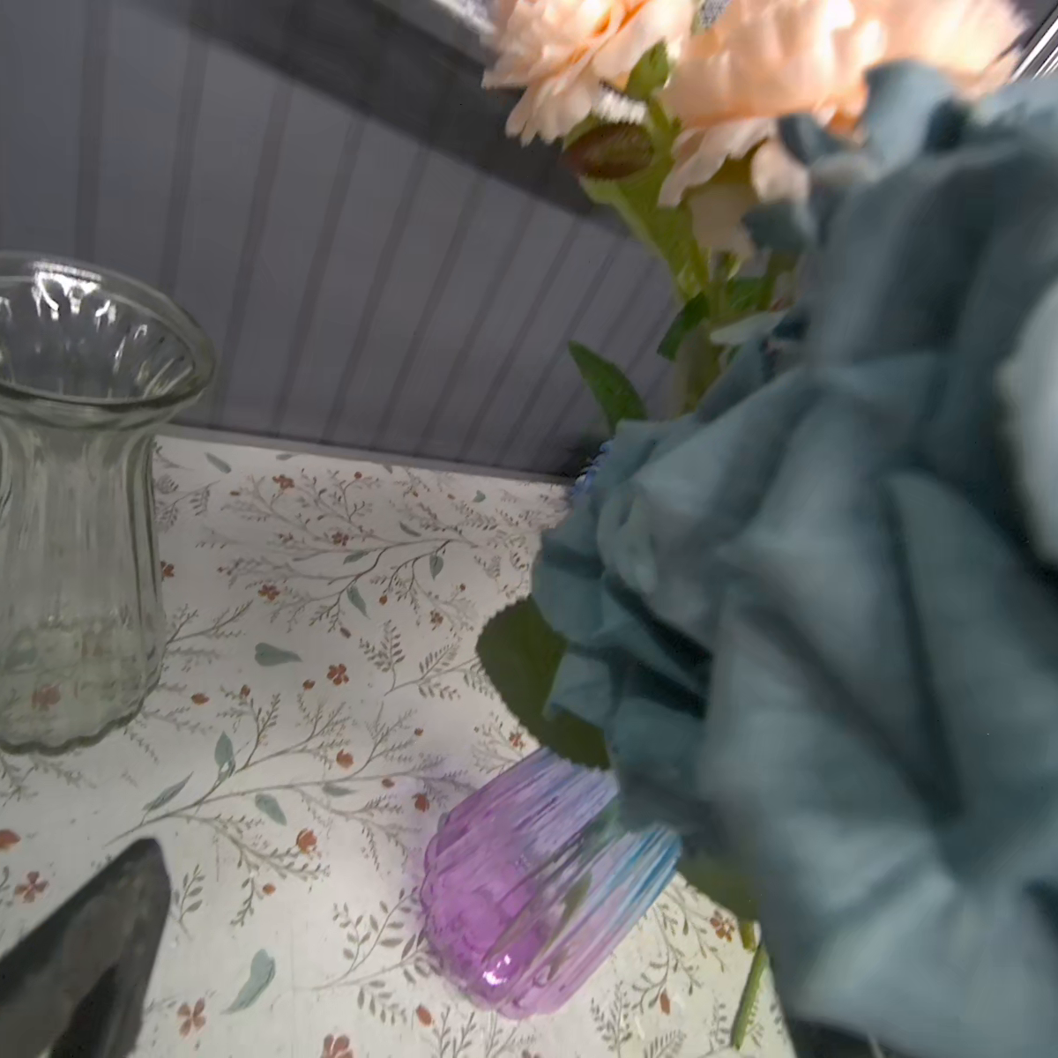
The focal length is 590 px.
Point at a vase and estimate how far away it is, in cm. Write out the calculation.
Pixel: (72, 358)
Edges: (46, 257), (99, 733)
Size in pixels = √((99 − 46)² + (733 − 257)²) = 479 px
Actual size ≈ 21.5 cm
Distance from the camera = focal length × actual size / size in pixels = 590 × 21.5 / 479 = 26.5 cm
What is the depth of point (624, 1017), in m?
0.34
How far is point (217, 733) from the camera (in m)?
0.36
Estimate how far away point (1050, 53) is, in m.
0.60
